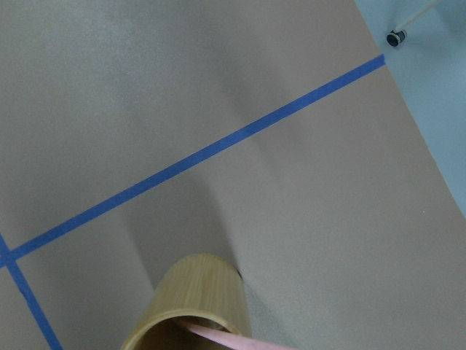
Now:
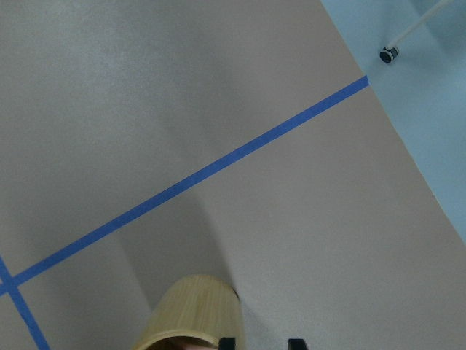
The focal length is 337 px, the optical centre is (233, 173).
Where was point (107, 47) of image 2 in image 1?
[112, 13]
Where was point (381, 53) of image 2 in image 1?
[389, 36]
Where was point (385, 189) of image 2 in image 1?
[396, 173]
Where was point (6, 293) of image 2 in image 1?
[4, 267]
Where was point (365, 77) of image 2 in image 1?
[381, 56]
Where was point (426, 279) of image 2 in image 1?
[432, 266]
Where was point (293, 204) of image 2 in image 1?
[301, 185]
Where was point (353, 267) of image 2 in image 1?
[359, 252]
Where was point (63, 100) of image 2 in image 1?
[65, 69]
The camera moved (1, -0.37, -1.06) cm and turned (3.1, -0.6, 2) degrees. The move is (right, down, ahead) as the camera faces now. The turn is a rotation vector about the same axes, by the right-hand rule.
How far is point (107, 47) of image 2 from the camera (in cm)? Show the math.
Match in image 1: (112, 13)
Lens distortion: small
With the camera's turn undone = (112, 13) rotated by (-3.1, 0.6, -2) degrees = (114, 39)
Shift in y = 39 - 47 = -8 px, too small to triangulate
Depth ≈ 33.1 cm
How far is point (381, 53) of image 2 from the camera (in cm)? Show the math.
Match in image 1: (389, 36)
Lens distortion: small
With the camera's turn undone = (389, 36) rotated by (-3.1, 0.6, -2) degrees = (386, 51)
Shift in x = 386 - 381 = 5 px, too small to triangulate
Depth ≈ 119.3 cm
